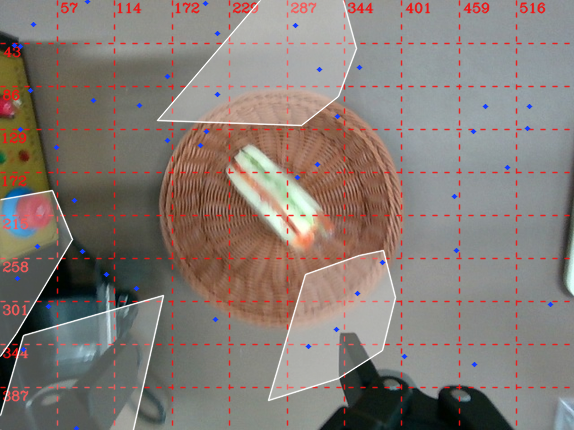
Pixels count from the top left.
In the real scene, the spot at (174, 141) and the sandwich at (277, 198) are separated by 18.3 centimeters, point to point.
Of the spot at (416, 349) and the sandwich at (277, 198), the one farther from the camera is the spot at (416, 349).
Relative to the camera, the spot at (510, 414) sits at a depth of 54.5 centimeters.
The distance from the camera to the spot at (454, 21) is 41.9 centimeters.
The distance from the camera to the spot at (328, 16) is 42.0 centimeters.
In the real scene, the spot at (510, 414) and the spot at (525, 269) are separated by 24.2 centimeters, point to point.
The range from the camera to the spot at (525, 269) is 49.0 centimeters.
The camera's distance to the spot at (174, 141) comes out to 45.8 centimeters.
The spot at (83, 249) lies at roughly 49.4 centimeters from the camera.
